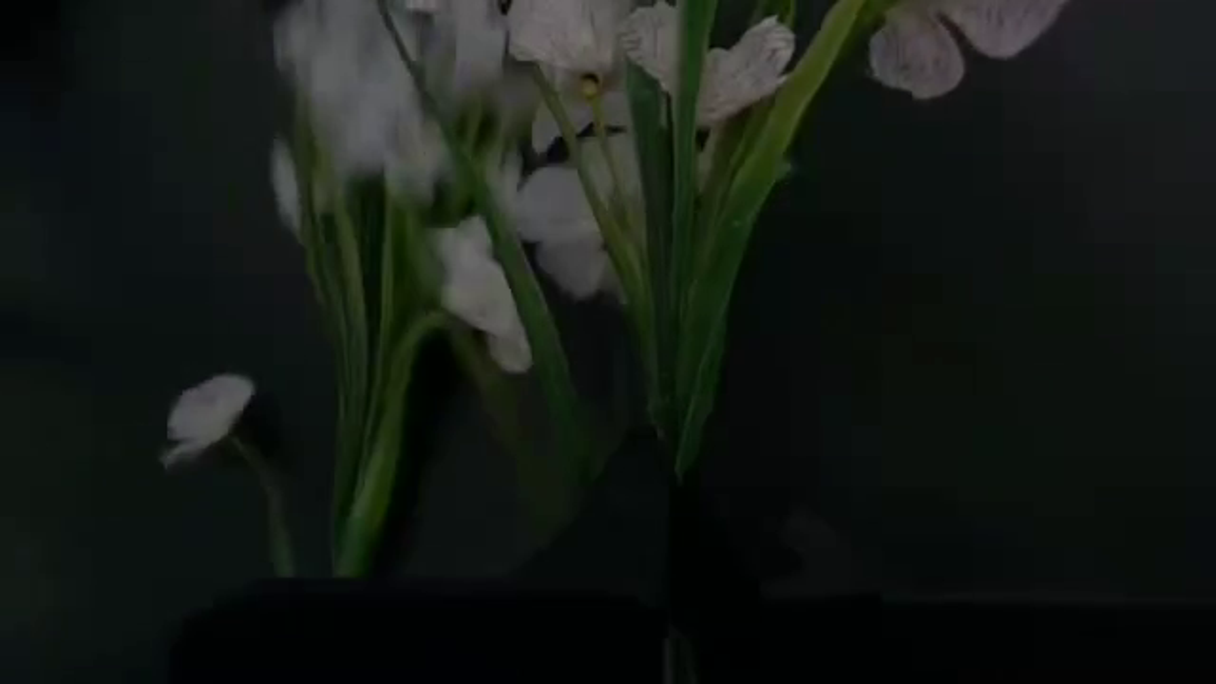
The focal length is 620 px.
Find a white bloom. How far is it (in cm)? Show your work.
Location: (475, 293)
Endpoints: (451, 229), (503, 369)
Span in the image = sqrt((503 - 451)**2 + (369 - 229)**2) = 149 px
True span ~ 4.8 cm
Depth = focal length * true span / span in the image = 620 * 4.8 / 149 = 20.0 cm
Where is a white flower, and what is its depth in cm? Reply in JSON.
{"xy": [209, 407], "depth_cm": 22.5}
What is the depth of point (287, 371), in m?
0.218
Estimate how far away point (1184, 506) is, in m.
0.143
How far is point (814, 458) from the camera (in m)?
0.165
